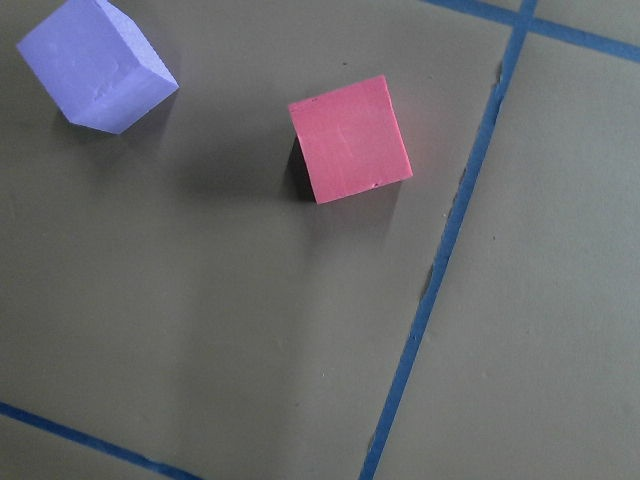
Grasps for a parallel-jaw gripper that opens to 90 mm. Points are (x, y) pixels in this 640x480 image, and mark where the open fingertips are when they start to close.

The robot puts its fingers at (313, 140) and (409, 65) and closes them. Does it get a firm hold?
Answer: No

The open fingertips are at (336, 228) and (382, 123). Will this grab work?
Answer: No

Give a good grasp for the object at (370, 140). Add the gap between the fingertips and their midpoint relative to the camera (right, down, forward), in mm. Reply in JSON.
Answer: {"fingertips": [[293, 165], [411, 128]], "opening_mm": 80, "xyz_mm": [20, -60, 301]}

